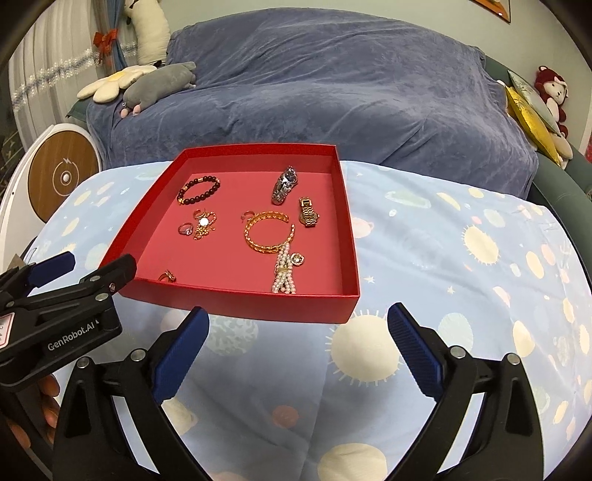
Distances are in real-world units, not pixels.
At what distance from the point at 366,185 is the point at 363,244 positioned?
11.0 cm

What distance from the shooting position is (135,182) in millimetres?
350

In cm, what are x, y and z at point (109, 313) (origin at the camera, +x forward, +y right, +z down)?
(7.3, -8.4, 3.3)

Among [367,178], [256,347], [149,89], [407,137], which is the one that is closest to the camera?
[256,347]

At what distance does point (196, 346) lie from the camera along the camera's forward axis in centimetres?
9.0

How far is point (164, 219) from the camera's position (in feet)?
0.90

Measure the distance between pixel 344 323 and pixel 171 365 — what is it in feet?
0.49

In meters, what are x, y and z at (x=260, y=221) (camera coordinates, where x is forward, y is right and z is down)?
(0.269, -0.043, -0.022)

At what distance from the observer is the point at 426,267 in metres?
0.22

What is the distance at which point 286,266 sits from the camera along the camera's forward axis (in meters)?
0.21

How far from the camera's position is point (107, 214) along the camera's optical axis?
292mm

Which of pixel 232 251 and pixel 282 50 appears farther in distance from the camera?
pixel 282 50

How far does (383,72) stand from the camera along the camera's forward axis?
0.82m

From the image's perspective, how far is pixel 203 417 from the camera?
127mm

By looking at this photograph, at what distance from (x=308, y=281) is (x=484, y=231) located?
0.918 ft

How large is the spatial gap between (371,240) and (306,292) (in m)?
0.10

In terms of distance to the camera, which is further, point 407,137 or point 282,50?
point 282,50
